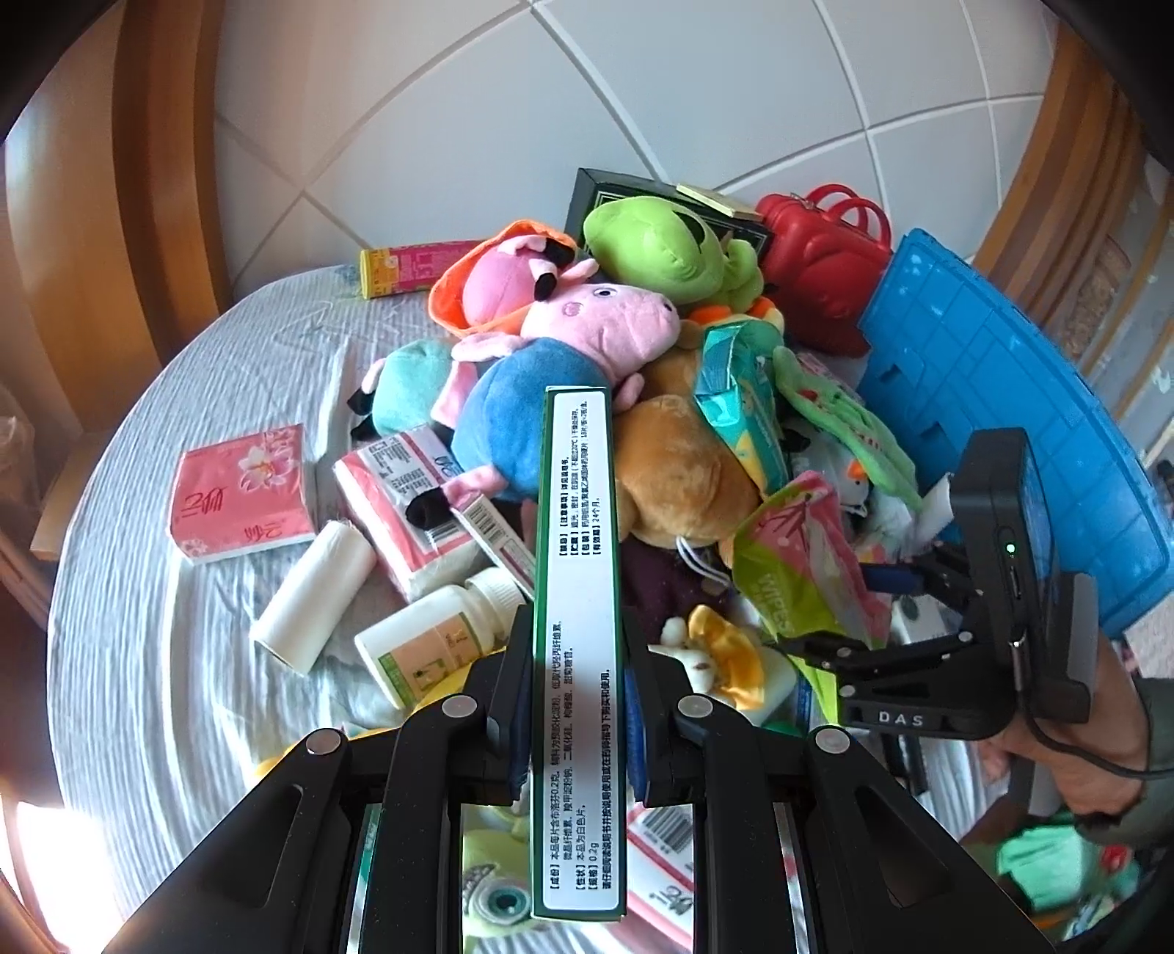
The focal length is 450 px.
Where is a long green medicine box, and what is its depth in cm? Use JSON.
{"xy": [580, 588], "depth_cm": 10.2}
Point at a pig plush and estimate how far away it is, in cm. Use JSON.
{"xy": [558, 360], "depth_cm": 27.6}
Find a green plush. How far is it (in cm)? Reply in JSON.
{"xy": [661, 250], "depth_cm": 33.6}
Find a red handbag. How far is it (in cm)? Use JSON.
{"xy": [822, 257], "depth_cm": 53.8}
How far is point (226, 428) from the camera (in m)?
0.34
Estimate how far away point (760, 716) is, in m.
0.26
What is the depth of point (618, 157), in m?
0.53
